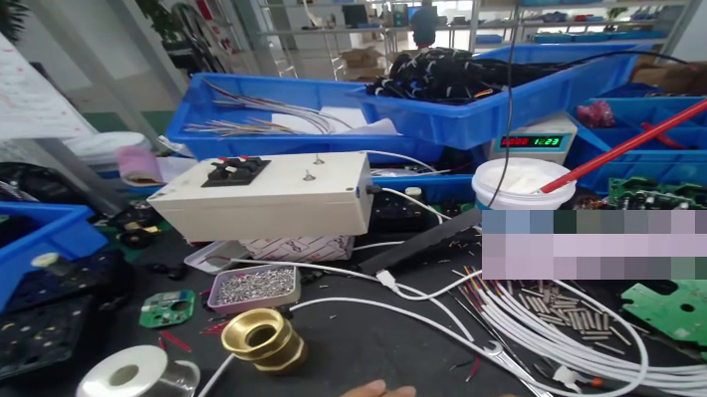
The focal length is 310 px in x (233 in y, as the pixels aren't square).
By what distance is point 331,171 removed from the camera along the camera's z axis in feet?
1.13

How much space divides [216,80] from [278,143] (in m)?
0.28

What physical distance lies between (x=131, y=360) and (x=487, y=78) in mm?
613

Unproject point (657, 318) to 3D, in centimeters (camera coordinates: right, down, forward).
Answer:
(29.5, 15.3, 23.4)

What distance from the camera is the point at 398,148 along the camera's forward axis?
1.848 feet

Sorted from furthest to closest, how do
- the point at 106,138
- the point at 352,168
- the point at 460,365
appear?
the point at 106,138 > the point at 352,168 > the point at 460,365

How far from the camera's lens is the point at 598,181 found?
41.9 centimetres

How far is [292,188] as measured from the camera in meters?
0.32

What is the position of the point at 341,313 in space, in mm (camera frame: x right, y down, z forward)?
(-13, 169, 335)

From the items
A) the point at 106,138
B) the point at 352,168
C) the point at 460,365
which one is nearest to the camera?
the point at 460,365

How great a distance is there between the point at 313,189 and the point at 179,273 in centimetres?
26.7

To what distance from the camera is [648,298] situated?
24.9cm

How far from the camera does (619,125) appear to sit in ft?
1.88

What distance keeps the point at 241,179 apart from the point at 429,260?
253mm

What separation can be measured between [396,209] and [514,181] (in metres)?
0.18

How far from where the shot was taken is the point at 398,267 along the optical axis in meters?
0.39

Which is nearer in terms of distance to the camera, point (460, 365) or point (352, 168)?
point (460, 365)

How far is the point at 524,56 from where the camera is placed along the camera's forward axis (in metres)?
0.67

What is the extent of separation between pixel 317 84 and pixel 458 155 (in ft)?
1.17

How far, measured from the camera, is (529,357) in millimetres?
242

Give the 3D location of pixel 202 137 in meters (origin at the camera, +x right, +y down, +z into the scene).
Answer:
(-0.205, -0.109, 0.506)

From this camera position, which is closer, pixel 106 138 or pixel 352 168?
pixel 352 168
